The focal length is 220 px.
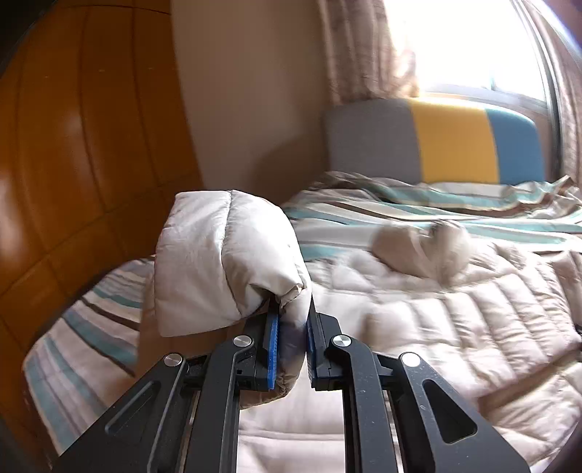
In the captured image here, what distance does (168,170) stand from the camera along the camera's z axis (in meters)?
1.156

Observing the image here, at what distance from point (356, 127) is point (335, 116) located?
97 millimetres

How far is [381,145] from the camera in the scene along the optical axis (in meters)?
0.748

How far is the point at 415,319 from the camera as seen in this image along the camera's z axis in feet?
0.649

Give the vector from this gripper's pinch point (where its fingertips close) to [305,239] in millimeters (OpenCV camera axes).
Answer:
(29, -42, 391)

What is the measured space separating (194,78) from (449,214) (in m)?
1.583

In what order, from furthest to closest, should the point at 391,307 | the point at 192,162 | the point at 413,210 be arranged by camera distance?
the point at 192,162, the point at 413,210, the point at 391,307

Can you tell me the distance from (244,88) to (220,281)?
1.325 m

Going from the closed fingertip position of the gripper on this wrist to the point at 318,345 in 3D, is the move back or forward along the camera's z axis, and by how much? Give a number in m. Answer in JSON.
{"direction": "back", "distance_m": 0.055}

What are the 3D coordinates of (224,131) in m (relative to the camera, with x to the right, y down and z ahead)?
(-0.424, -0.685, 1.225)

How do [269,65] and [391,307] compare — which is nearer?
[391,307]

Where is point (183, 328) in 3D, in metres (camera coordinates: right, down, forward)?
(-0.051, 0.040, 0.090)

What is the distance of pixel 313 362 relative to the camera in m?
0.070

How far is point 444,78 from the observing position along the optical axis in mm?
720

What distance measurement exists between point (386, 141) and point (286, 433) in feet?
2.905

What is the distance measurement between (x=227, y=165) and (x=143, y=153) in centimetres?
55.6

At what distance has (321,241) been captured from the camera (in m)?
0.500

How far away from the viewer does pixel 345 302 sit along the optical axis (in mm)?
251

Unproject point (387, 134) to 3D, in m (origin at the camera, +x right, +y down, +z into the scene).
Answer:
(0.362, -0.411, 0.727)

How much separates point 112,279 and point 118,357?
1.096 feet

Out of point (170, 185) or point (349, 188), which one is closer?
point (349, 188)

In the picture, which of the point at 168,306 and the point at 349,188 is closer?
the point at 168,306

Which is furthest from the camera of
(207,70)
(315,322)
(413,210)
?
(207,70)

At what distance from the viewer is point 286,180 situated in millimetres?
1269

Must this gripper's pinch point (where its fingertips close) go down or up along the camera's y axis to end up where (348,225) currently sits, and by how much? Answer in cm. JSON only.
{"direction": "up", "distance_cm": 7.6}

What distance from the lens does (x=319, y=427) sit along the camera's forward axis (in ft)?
0.417

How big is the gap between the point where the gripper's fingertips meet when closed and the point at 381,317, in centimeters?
13.5
